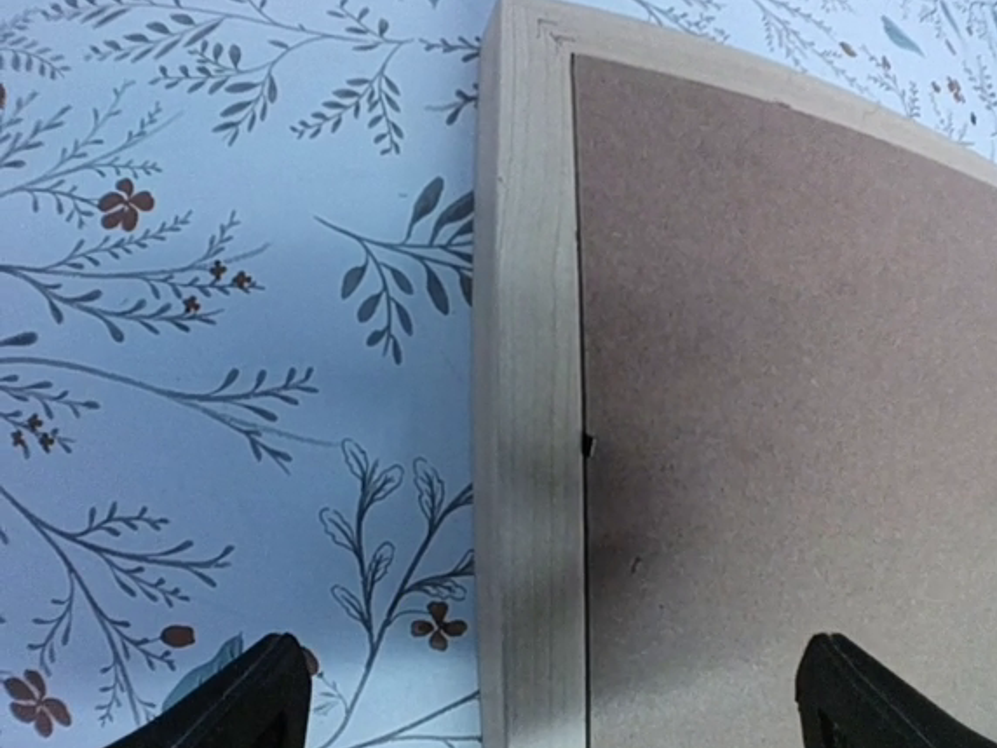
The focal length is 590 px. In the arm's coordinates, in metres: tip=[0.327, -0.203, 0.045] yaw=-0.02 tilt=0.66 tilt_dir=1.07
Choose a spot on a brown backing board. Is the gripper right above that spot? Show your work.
Brown backing board: at (849, 349)
Going straight down, the gripper lands at: (522, 644)
Gap right in the picture ~ 0.095 m
Gap up in the picture ~ 0.066 m
Picture right, in the arm's axes = (cos(yaw), sin(yaw)) = (cos(-0.02), sin(-0.02)) = (1.000, -0.020)
Picture up, in the arm's axes = (-sin(yaw), cos(yaw)) = (0.020, 1.000)
Move = gap right * picture right + gap up * picture up = 0.095 * (1.000, -0.020) + 0.066 * (0.020, 1.000) = (0.096, 0.064) m
Goal = tip + move = (0.327, -0.203) + (0.096, 0.064) = (0.423, -0.139) m
Distance to move = sqrt(0.096**2 + 0.064**2) = 0.115 m
Lined up (within 0.02 m)? 0.115 >= 0.02, so no
